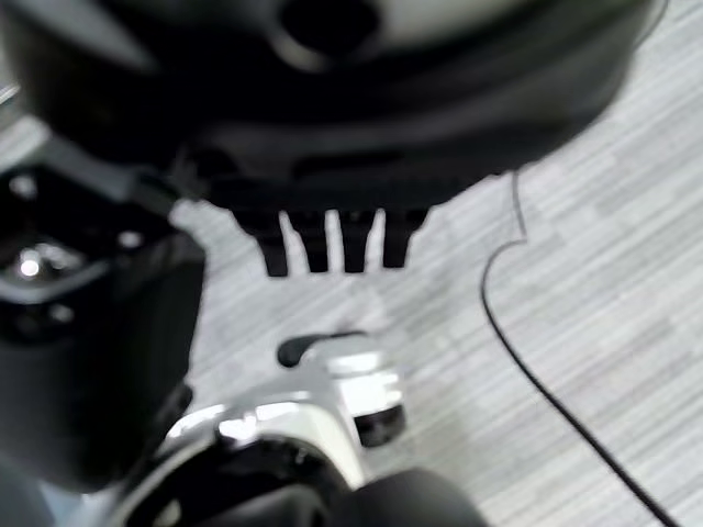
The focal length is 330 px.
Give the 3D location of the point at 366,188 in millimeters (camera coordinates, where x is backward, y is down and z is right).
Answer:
(-69, -18, 4)

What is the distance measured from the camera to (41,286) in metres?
0.064

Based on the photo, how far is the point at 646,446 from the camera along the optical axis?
56.7cm

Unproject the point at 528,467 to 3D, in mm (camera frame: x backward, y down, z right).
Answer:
(-593, 350, 326)

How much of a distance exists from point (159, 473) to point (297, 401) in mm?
86

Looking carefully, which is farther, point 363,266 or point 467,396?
point 467,396

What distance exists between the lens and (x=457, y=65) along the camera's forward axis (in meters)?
0.045

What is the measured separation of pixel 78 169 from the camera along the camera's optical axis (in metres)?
0.067

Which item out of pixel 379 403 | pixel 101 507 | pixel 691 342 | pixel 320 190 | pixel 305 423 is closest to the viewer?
pixel 320 190

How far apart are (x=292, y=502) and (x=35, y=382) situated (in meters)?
0.090

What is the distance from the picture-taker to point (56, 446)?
0.287ft

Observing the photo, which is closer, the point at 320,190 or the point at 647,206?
the point at 320,190

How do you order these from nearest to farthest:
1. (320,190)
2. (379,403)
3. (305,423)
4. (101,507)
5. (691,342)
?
1. (320,190)
2. (101,507)
3. (305,423)
4. (379,403)
5. (691,342)

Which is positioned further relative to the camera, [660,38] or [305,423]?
[660,38]

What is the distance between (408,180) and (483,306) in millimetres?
606

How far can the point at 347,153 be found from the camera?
0.187ft

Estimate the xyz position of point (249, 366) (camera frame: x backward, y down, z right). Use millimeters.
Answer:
(-688, 193, -206)

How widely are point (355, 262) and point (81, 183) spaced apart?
0.096 m

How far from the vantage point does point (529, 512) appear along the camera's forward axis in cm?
58.9

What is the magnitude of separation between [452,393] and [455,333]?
0.114 m

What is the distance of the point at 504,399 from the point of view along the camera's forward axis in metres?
0.607

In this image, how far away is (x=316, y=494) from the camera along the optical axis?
0.439ft

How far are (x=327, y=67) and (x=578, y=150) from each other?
76.2cm
